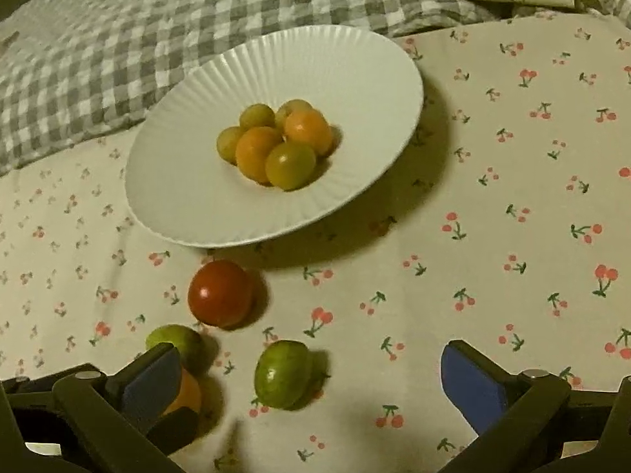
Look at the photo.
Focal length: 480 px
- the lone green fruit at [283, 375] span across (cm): 2.7
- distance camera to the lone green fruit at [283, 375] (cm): 22.0
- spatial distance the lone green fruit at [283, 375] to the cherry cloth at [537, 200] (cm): 16.6
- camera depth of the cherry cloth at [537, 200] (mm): 250
